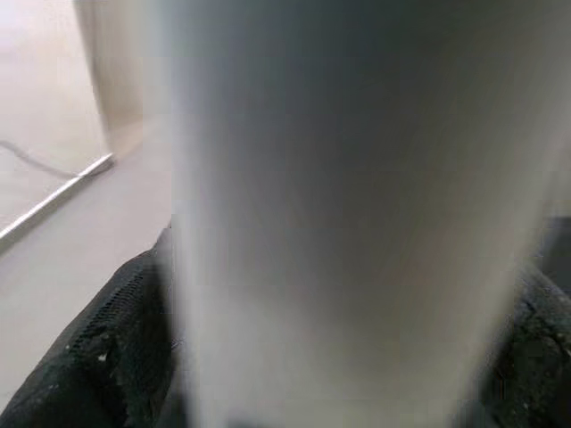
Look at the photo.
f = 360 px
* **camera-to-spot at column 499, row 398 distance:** 6.7 centimeters
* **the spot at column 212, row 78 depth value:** 4.5 centimeters
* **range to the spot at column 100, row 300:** 6.5 centimeters
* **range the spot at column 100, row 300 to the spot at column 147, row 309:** 0.9 centimeters
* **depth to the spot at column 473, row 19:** 3.8 centimeters
